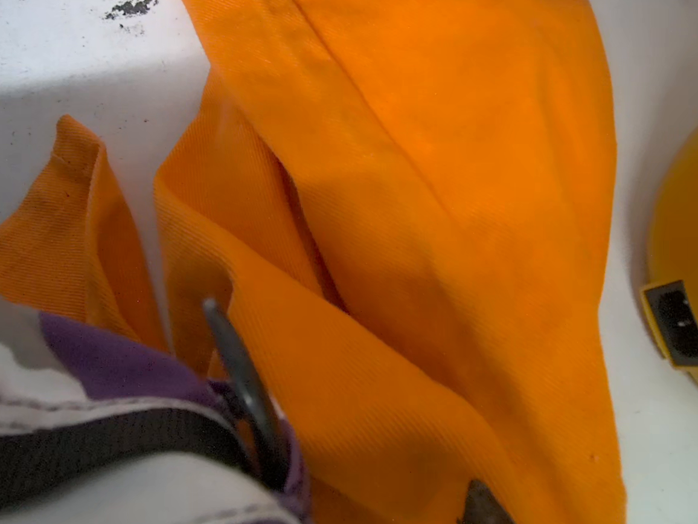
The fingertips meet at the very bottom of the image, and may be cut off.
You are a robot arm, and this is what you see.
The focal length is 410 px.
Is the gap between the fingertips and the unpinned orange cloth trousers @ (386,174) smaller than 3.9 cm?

no

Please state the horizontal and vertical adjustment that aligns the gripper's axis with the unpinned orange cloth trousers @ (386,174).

right: 0.9 cm, then up: 5.2 cm

